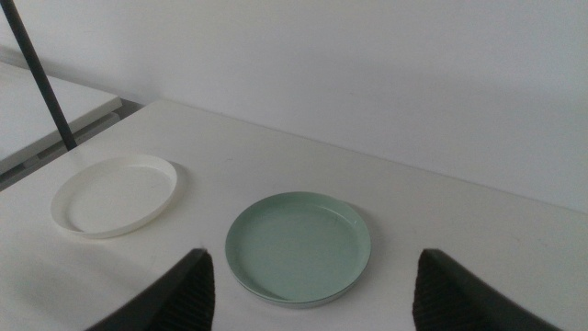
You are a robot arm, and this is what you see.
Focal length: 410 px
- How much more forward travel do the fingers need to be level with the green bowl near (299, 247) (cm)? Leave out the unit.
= 36.4
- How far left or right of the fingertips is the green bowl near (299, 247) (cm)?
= left: 0.2
